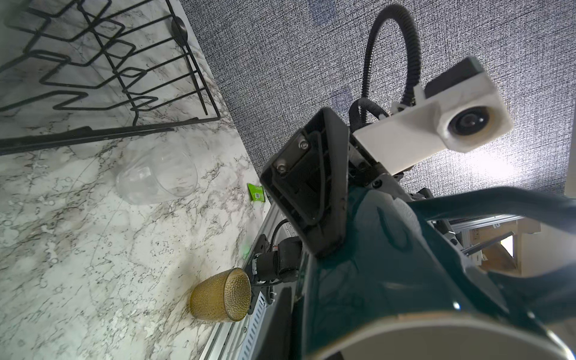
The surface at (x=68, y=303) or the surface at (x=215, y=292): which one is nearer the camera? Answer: the surface at (x=68, y=303)
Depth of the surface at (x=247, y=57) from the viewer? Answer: roughly 24.2 inches
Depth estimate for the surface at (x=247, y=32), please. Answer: roughly 23.3 inches
